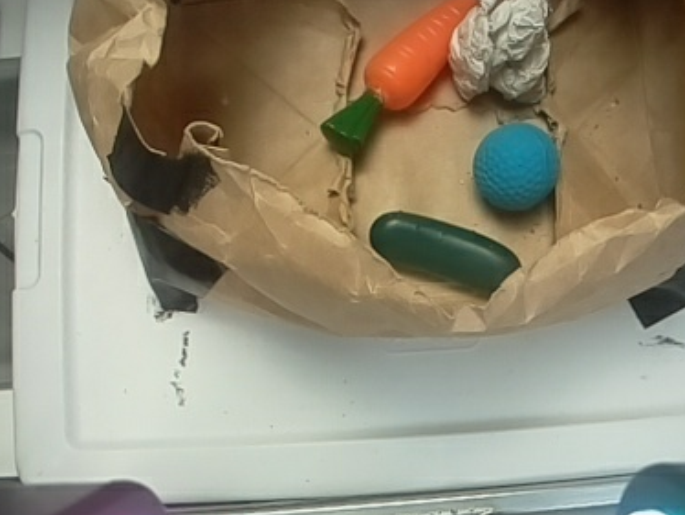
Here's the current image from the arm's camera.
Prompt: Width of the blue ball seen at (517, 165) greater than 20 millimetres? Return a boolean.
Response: true

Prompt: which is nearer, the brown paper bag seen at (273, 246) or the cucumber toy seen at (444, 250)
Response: The brown paper bag is in front.

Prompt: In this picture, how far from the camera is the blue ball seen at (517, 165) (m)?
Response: Roughly 0.269 metres from the viewpoint.

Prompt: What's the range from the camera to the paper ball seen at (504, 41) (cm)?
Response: I'd estimate 26.3 centimetres.

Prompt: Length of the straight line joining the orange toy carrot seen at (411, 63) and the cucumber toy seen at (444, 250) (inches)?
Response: It comes to 3.5 inches.

